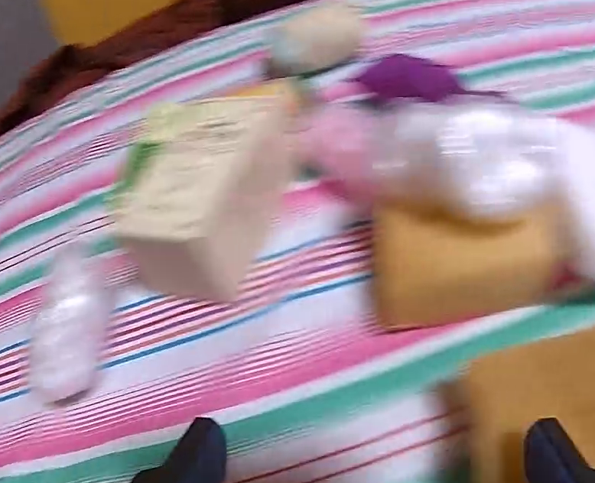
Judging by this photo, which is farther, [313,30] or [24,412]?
[313,30]

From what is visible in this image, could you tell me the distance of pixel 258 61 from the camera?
1.165 feet

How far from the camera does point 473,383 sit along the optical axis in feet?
0.43

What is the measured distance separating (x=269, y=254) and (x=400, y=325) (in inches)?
3.03

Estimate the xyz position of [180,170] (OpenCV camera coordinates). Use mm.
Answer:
(-54, -33, 208)

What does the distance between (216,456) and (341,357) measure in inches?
3.52

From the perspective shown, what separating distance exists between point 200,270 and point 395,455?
105 mm

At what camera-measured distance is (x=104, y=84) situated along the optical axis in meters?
0.41

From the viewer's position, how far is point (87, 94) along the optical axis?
1.357 ft

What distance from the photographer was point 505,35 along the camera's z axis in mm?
308

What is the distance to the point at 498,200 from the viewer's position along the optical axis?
148 mm

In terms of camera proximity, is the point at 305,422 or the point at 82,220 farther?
the point at 82,220

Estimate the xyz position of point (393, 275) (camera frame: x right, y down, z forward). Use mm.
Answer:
(35, 12, 167)

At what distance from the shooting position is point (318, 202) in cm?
23.9

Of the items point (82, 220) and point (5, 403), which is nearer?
point (5, 403)

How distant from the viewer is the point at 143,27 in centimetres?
77.4

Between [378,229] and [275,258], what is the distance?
6.2 centimetres

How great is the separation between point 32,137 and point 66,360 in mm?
304

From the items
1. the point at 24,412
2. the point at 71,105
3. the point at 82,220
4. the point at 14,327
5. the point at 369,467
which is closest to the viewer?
the point at 369,467

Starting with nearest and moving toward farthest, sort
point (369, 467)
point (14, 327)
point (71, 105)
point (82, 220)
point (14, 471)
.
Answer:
point (369, 467), point (14, 471), point (14, 327), point (82, 220), point (71, 105)

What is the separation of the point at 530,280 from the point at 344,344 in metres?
0.08

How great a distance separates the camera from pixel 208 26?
0.66 m

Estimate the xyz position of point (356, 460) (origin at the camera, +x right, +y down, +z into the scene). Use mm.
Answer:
(19, 77, 152)
